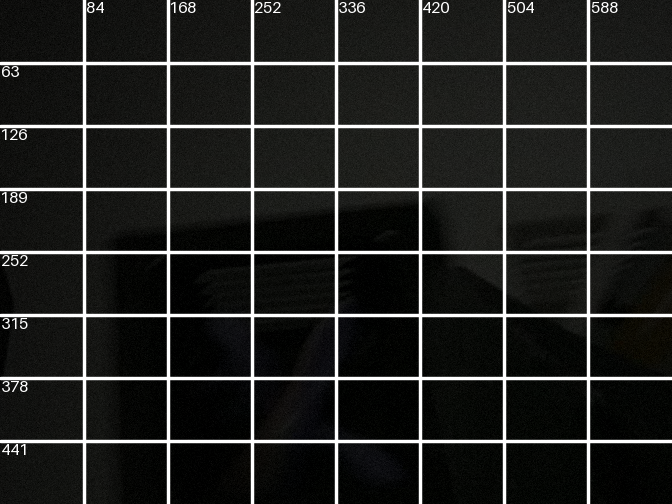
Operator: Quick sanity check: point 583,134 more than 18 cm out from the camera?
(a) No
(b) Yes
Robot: b
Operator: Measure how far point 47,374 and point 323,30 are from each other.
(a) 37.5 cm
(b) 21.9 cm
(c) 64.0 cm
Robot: b
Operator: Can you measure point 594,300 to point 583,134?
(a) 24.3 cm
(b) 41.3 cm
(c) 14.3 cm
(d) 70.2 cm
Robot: c
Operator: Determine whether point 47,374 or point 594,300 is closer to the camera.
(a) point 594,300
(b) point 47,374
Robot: a
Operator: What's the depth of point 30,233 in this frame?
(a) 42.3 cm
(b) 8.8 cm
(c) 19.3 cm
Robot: a
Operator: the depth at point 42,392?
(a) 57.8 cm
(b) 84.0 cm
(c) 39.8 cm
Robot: c
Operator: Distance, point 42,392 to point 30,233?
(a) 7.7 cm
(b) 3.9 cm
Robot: a
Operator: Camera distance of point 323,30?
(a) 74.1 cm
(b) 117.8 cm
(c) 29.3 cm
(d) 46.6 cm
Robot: d
